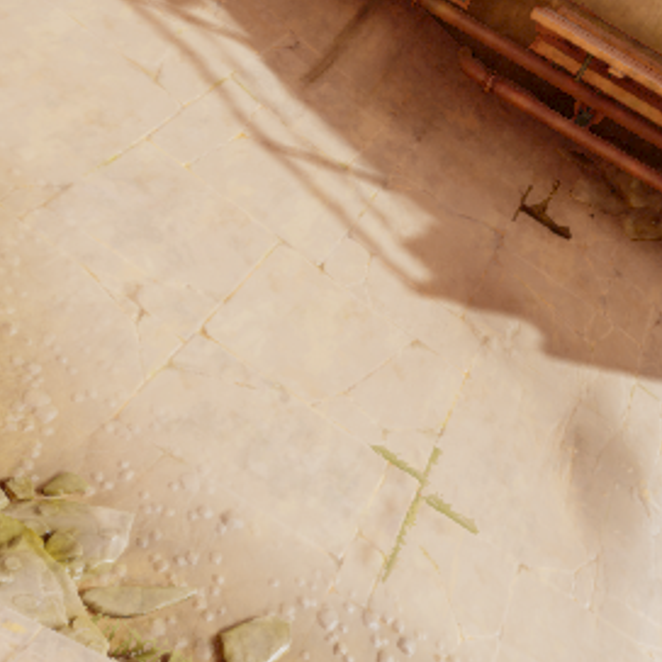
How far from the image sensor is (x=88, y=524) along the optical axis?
12.9 feet

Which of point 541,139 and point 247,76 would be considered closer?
point 247,76

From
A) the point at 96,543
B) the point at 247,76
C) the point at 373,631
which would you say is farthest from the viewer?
the point at 247,76

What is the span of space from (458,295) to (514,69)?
2789mm

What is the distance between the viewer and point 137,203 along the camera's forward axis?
5384 mm

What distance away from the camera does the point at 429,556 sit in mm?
4708

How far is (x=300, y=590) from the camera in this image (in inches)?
166

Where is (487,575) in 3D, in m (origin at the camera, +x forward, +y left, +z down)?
(4.80, -1.00, 1.51)

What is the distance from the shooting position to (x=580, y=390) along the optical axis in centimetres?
616

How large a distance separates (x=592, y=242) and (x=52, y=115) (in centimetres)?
459

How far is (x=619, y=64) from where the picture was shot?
20.8 ft

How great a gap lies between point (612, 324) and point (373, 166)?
101 inches

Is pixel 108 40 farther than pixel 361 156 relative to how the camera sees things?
No

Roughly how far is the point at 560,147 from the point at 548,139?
0.48 ft

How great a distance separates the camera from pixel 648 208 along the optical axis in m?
7.32

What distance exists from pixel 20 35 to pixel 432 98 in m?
3.40

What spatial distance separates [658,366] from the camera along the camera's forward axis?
6689 millimetres

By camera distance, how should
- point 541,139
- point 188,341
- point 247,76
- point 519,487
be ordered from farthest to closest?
point 541,139, point 247,76, point 519,487, point 188,341

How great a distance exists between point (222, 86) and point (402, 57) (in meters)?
1.96

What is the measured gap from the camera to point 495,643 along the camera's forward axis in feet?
14.8

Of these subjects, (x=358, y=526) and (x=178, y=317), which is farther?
(x=178, y=317)

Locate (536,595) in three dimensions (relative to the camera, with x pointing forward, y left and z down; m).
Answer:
(4.86, -1.33, 1.67)

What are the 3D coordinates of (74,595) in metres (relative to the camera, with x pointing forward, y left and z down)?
(3.53, 0.98, 1.06)
